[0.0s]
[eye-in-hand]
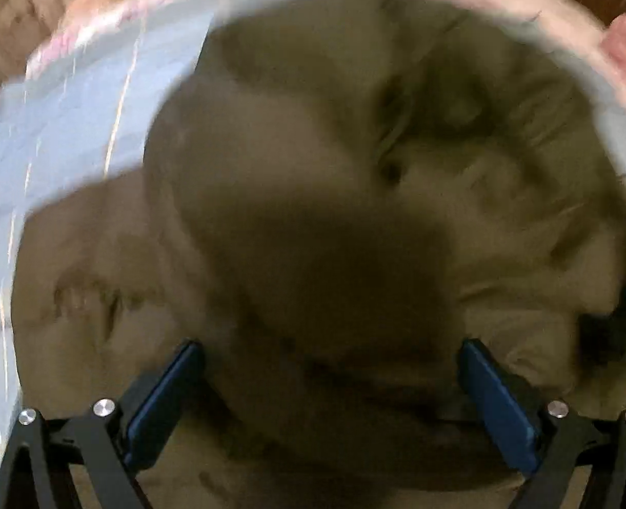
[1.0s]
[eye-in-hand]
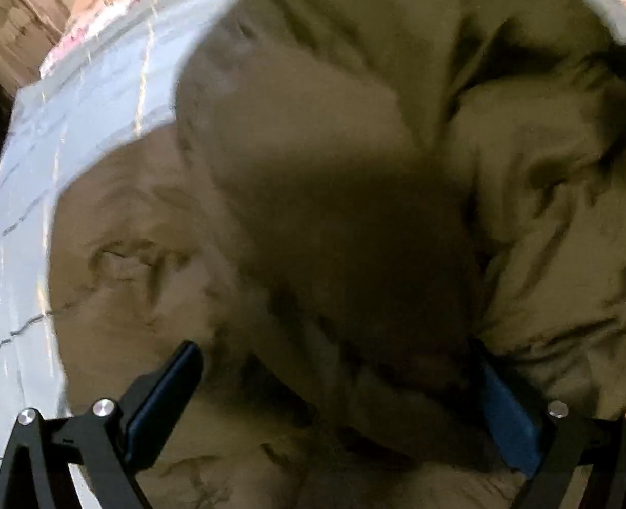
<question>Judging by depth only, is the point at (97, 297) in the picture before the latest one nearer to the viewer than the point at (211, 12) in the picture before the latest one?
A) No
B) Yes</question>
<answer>B</answer>
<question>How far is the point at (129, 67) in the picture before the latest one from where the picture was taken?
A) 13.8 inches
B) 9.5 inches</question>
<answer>A</answer>
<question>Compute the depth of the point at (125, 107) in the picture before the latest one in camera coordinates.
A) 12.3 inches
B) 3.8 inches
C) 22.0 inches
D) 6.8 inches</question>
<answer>A</answer>
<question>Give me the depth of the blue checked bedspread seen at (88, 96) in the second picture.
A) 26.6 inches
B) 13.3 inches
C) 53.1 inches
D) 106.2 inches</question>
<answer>B</answer>
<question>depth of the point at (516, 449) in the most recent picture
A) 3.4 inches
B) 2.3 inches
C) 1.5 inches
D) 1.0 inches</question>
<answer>B</answer>
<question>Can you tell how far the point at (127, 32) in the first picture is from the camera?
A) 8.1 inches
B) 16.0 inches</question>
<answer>B</answer>
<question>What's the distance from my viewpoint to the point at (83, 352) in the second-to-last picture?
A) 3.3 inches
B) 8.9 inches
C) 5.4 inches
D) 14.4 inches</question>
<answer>C</answer>
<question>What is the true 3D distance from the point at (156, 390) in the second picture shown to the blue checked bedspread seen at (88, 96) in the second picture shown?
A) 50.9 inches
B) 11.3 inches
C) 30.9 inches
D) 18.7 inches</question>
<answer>D</answer>
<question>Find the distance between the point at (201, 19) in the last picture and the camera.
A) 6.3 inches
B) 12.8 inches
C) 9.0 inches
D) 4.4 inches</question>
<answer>B</answer>
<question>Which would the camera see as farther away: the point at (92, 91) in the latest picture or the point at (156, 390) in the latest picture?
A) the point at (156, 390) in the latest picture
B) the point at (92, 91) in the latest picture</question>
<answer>B</answer>
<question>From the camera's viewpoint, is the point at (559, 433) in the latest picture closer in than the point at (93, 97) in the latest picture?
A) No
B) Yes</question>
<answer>B</answer>
